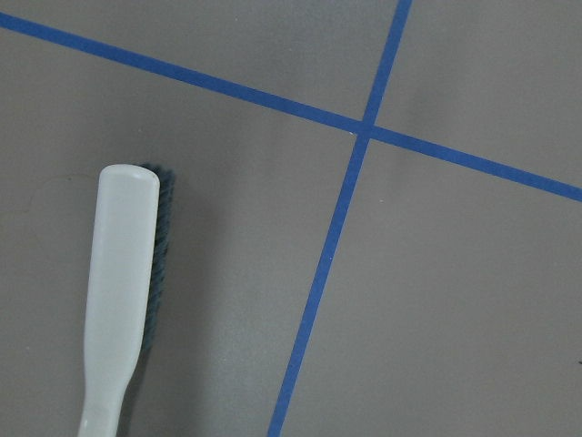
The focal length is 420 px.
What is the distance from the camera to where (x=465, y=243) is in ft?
1.10

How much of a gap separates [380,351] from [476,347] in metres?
0.08

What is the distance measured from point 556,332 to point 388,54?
0.862 ft

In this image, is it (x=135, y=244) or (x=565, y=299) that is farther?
(x=565, y=299)

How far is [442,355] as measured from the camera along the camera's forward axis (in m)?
0.34

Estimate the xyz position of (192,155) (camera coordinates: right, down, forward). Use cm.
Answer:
(-7.6, -4.7, 32.0)

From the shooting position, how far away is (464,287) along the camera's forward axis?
338 mm

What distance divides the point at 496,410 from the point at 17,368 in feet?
1.28

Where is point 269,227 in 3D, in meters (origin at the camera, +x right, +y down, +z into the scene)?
(-0.018, 0.008, 0.328)

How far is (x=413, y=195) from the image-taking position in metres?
0.33

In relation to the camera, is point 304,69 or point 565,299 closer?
point 304,69

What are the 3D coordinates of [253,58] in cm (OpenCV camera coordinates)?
(-2.9, -11.8, 31.5)

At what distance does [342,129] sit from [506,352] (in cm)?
22.6

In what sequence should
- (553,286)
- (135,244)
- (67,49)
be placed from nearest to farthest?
(135,244)
(67,49)
(553,286)

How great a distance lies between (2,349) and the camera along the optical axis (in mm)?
329

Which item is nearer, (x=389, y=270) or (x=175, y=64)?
(x=175, y=64)

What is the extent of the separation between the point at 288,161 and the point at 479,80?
0.522 ft

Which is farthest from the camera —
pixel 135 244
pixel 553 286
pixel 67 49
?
pixel 553 286

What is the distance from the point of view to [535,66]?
12.72 inches

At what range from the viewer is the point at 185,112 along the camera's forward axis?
1.039 ft

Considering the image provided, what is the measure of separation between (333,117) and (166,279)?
0.588 feet

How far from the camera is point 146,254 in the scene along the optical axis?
0.920 ft

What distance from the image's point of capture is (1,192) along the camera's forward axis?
317mm
